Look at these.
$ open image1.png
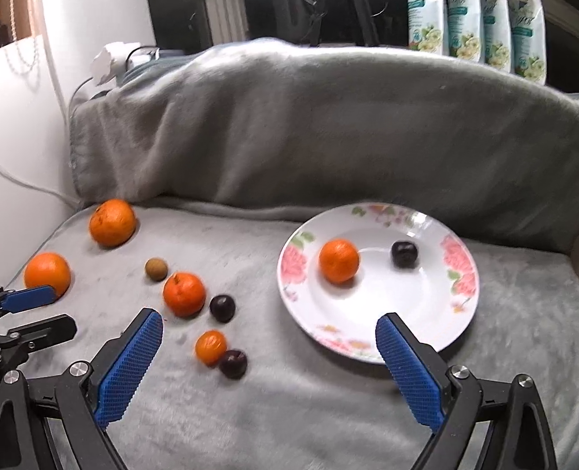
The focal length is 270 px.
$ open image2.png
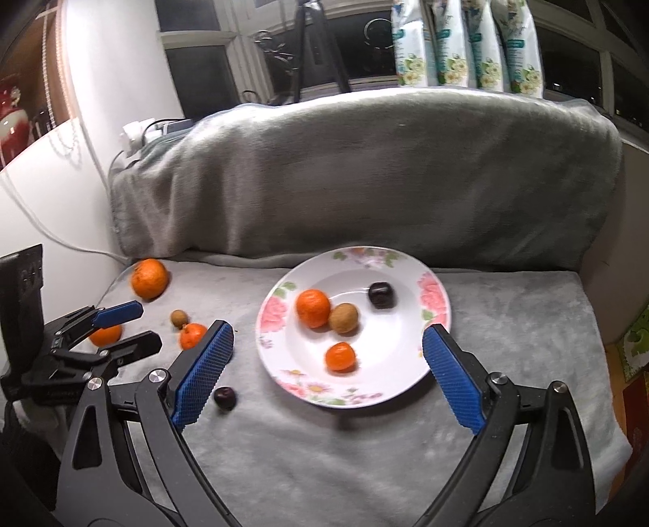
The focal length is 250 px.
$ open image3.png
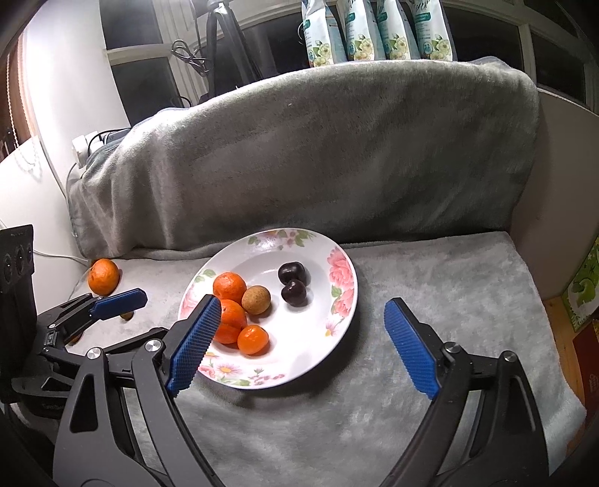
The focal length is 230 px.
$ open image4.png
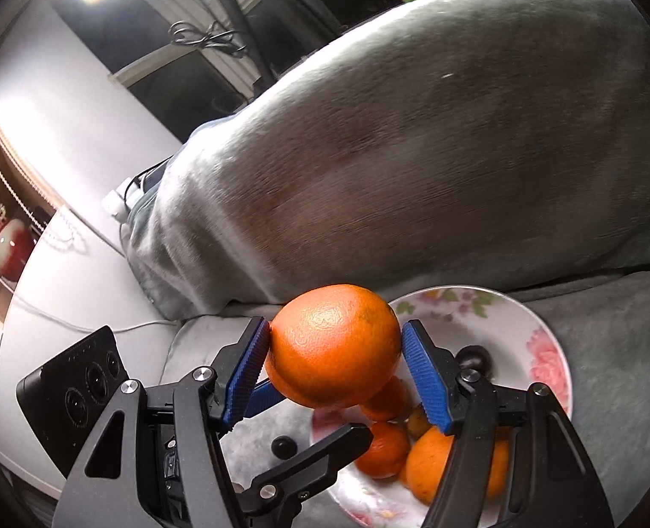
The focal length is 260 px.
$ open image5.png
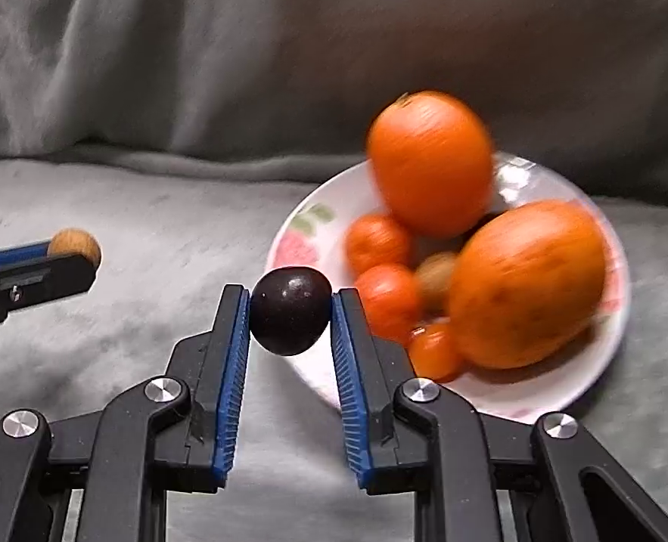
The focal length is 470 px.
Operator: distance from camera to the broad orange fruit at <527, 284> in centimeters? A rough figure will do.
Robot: ~16cm.
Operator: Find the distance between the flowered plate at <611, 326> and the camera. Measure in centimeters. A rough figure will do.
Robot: ~18cm.
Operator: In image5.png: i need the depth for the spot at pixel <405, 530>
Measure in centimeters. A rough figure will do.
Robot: ~17cm.
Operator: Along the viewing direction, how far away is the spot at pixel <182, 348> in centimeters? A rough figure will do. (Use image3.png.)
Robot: ~7cm.
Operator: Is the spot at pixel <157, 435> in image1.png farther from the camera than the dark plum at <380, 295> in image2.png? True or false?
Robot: False.
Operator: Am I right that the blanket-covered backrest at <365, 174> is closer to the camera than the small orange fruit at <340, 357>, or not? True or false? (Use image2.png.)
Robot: False.
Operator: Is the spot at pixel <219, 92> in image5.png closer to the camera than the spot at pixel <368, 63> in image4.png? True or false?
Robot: False.
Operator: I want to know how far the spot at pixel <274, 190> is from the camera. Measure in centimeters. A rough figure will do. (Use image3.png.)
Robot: ~24cm.
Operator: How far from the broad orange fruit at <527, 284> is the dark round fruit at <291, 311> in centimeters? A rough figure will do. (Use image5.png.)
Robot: ~9cm.
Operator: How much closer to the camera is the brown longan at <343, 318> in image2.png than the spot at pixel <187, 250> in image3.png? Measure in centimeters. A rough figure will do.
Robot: 12cm.
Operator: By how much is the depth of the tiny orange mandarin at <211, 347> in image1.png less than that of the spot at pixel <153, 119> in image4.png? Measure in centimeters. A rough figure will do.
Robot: 29cm.
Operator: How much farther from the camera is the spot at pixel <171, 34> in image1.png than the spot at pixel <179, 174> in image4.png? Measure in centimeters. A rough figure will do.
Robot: 45cm.
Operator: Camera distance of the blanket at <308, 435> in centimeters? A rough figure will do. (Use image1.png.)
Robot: ~14cm.
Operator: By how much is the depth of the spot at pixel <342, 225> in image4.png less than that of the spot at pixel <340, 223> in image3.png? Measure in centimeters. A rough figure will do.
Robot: 10cm.
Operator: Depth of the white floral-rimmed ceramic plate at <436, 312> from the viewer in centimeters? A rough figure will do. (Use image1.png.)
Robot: ~19cm.
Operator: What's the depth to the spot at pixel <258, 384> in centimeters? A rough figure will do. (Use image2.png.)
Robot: ~21cm.
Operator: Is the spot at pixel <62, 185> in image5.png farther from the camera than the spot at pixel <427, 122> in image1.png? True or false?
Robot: True.
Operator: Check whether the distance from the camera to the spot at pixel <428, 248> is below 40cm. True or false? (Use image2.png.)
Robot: True.
